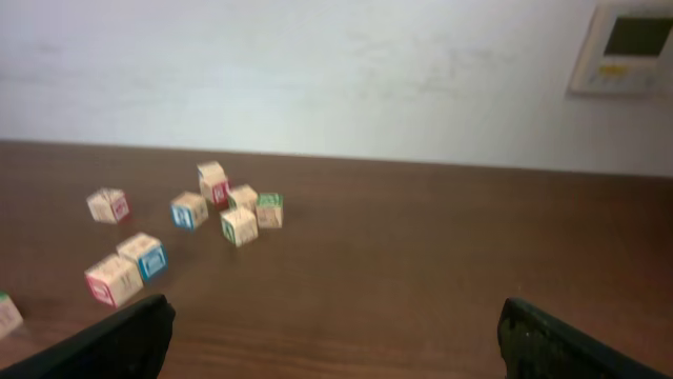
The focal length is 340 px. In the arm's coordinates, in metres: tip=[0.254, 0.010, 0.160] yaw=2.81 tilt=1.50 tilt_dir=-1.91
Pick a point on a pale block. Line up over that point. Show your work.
Pale block: at (113, 277)
Where the gripper would land: below the image
Offset right in the image ≈ -0.195 m
Offset up in the image ≈ 0.161 m
Image right, in the arm's axes = (cos(yaw), sin(yaw)) = (cos(2.81), sin(2.81)) = (-0.946, 0.326)
Image up, in the arm's axes = (-sin(yaw), cos(yaw)) = (-0.326, -0.946)
Move = offset right × image right + offset up × image up = -0.195 × (-0.946, 0.326) + 0.161 × (-0.326, -0.946) = (0.132, -0.216) m
New position = tip + move = (0.254, 0.010) + (0.132, -0.216) = (0.386, -0.206) m
Distance to move = √(0.132² + (-0.216)²) = 0.253 m
Lined up to begin with (within 0.02 m)? 0.253 ≥ 0.02, so no
